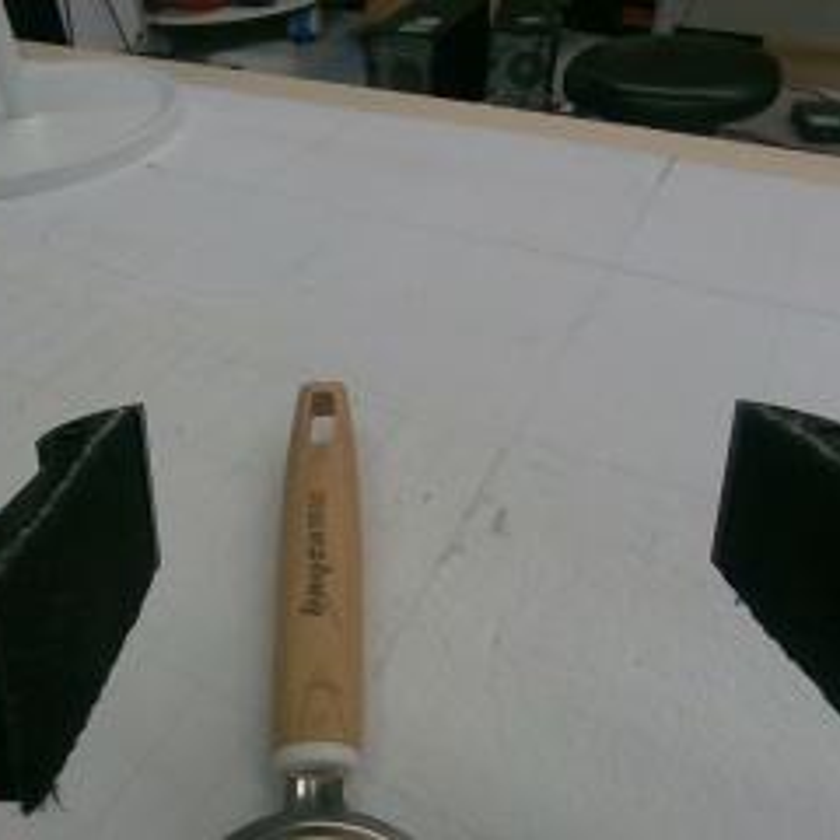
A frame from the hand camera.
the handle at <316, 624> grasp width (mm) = 23
